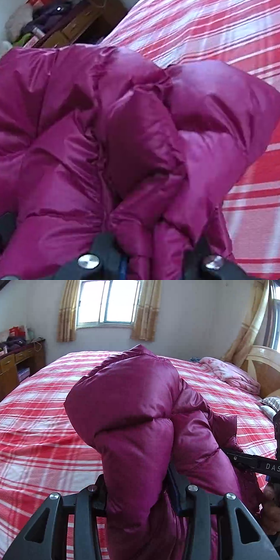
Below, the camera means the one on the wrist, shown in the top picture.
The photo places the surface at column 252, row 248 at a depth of 6.8 inches.
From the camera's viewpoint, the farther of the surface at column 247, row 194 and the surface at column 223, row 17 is the surface at column 223, row 17.
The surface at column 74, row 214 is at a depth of 4.6 inches.
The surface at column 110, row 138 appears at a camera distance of 4.8 inches.
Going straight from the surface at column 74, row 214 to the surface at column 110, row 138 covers 1.6 inches.
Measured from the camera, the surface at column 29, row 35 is 72.8 inches away.
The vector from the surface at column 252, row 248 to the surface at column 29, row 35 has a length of 84.9 inches.
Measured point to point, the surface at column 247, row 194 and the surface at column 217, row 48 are 11.3 inches apart.
